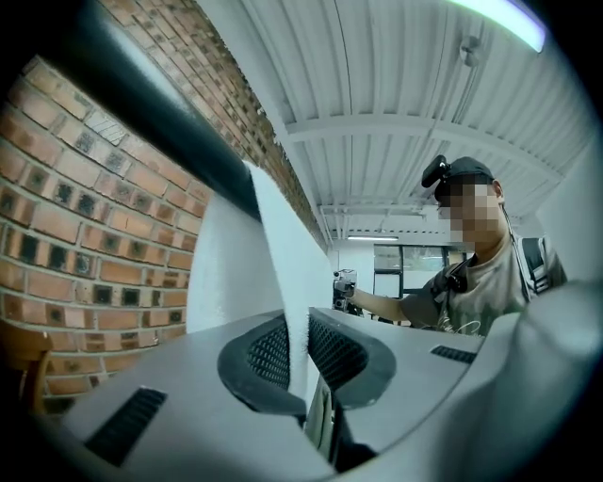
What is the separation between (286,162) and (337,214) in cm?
156.5

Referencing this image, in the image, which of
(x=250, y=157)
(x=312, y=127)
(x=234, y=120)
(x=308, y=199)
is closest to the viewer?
(x=234, y=120)

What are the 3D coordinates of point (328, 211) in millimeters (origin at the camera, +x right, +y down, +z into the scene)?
(504, -516, 2525)

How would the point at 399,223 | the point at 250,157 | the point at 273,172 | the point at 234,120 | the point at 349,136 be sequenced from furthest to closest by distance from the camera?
the point at 399,223 > the point at 349,136 > the point at 273,172 > the point at 250,157 > the point at 234,120

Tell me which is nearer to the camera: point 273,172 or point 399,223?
point 273,172

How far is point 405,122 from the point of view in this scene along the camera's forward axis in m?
0.874

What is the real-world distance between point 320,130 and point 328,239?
2.909 meters

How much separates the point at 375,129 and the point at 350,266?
11.259 feet

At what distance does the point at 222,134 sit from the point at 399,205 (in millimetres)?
2533

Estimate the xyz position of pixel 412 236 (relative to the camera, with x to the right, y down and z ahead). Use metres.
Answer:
(3.354, -0.087, 3.641)

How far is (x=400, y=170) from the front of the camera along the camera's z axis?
161.4 centimetres

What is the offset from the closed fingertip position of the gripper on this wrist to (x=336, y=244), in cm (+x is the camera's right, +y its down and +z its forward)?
(105.5, 8.3, 398.5)

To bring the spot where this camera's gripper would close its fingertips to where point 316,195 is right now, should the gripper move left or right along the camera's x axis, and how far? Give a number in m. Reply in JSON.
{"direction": "right", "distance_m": 0.275}

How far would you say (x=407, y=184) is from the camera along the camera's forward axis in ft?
5.938

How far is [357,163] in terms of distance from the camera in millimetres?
1658

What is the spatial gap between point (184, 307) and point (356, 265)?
3.995 m

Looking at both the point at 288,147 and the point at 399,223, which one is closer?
the point at 288,147

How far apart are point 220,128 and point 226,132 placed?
0.118 feet

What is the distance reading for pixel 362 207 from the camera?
2353mm

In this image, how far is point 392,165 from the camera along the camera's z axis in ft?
5.110

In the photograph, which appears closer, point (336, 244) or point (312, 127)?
point (312, 127)

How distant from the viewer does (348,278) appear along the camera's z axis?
484 millimetres

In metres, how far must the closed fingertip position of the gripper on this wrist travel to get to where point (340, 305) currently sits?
0.401

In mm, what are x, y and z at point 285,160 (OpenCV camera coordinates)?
(-131, -671, 1108)

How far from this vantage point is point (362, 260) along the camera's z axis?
3.807 m

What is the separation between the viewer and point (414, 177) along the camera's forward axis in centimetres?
165.4

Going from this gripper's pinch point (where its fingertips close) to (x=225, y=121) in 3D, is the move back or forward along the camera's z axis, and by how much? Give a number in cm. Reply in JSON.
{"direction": "forward", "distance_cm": 36.3}
